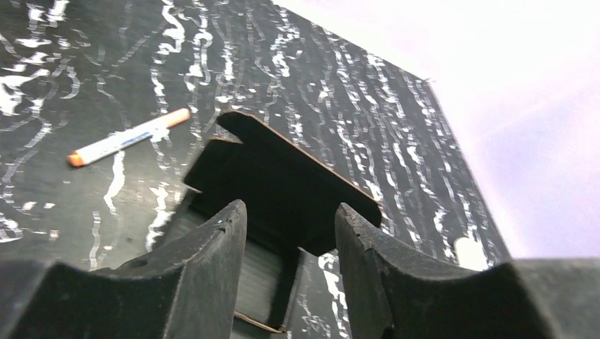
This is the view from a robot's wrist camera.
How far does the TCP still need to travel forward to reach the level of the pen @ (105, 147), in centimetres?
Approximately 10.6cm

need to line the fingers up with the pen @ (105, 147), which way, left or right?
Left

